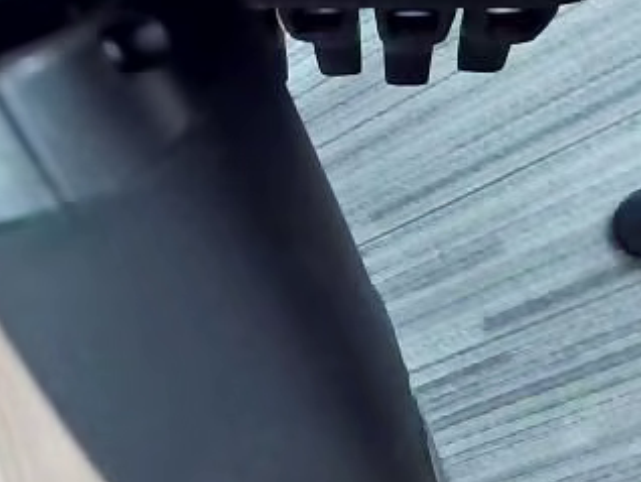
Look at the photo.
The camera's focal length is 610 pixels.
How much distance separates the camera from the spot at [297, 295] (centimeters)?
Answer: 6.3
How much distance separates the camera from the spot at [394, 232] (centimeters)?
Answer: 61.6
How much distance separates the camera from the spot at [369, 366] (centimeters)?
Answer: 7.2
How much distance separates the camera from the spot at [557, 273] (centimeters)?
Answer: 55.4
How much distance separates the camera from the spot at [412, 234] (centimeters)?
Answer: 60.8
